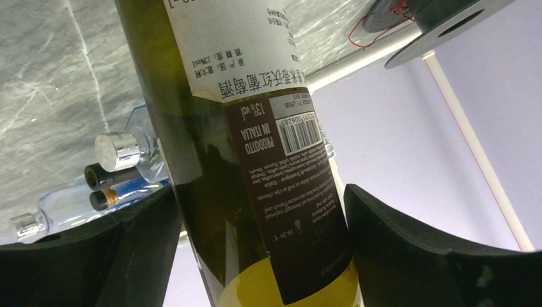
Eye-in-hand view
Question: Say the depth of the wine bottle near (228, 102). A rough figure will do.
Answer: 4 inches or so.

Question: Figure out the length of the brown label. A rough figure will do.
Answer: Around 3 inches long.

Question: Range to the brown label? A rough figure will do.
Answer: The brown label sits about 4 inches away.

